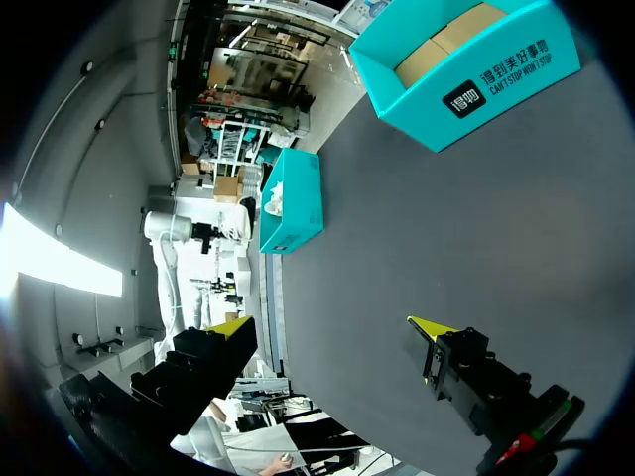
deeper of pixel column 198, row 188 and pixel column 267, row 212	Pixel column 198, row 188
nearer the camera, pixel column 291, row 67 or pixel column 396, row 311	Pixel column 396, row 311
pixel column 260, row 146 z distance from camera	3.56 m
